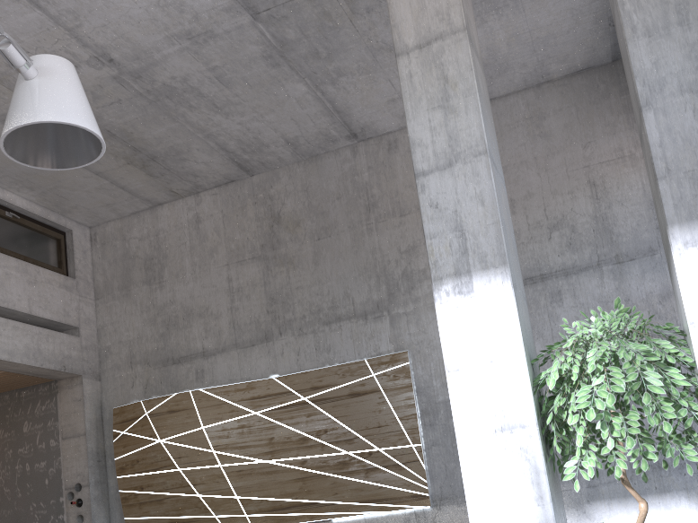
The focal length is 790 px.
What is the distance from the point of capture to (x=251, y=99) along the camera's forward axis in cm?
739

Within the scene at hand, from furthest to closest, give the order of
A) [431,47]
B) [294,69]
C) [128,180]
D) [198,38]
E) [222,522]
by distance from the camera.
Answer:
1. [128,180]
2. [222,522]
3. [294,69]
4. [198,38]
5. [431,47]

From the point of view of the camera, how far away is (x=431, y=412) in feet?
24.5

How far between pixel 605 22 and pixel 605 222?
167 centimetres

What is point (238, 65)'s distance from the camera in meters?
6.88

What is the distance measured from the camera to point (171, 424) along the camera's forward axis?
317 inches

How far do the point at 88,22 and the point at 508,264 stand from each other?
3.83 m

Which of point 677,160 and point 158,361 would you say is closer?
point 677,160

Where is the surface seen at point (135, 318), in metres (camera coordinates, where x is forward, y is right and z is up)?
(8.95, -2.46, -0.64)

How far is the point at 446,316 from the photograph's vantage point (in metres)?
4.12

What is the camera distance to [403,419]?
7.51m

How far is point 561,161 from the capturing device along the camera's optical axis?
7.67m

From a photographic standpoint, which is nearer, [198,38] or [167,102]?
[198,38]

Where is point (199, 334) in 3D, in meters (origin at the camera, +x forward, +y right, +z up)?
(8.59, -1.64, -0.80)

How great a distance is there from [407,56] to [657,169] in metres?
1.49

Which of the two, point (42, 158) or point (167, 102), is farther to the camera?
point (167, 102)

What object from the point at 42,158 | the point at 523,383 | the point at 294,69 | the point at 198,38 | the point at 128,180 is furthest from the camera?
the point at 128,180

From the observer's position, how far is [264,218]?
8.67m

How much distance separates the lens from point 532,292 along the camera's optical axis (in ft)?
24.4

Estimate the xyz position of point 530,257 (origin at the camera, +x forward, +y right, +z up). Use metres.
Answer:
(7.52, 1.69, 0.02)

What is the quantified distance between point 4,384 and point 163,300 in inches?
79.8

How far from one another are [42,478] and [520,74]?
258 inches

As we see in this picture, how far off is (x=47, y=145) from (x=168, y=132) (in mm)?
4306
